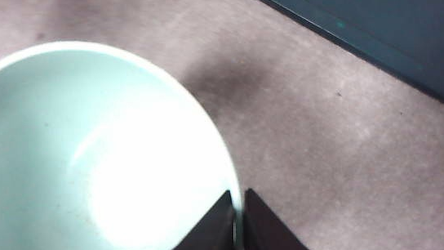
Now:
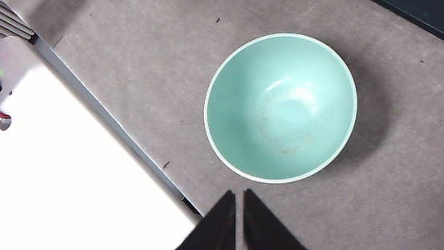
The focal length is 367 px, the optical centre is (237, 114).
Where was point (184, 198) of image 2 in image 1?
out of view
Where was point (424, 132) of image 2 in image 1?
[351, 203]
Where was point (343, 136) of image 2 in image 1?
out of view
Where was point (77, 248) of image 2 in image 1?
out of view
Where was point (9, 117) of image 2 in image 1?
out of view
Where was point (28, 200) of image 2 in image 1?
out of view
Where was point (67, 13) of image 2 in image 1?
out of view
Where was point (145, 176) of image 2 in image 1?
out of view
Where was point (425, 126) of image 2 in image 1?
[351, 193]
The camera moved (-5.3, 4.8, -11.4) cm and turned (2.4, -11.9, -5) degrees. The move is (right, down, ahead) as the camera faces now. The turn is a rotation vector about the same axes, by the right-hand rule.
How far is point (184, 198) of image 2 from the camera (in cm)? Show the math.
In image 1: out of view, so can't triangulate
Depth by eye ≈ 35.7 cm
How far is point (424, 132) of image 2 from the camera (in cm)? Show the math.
In image 1: (351, 203)
Lens distortion: small
Without the rotation = (351, 203) rotated by (-2.4, 11.9, 5) degrees = (434, 243)
Disparity in y = 243 - 132 = 111 px
Pixels from centre = 243 - 114 = 129 px
Depth = (focal length × move down - pixels from centre × move ahead) / disparity = (367 × 4.8 - 129 × (-11.4)) / 111 = (1761.6 - (-1470.6)) / 111 = 3232.2 / 111 = 29.1 cm
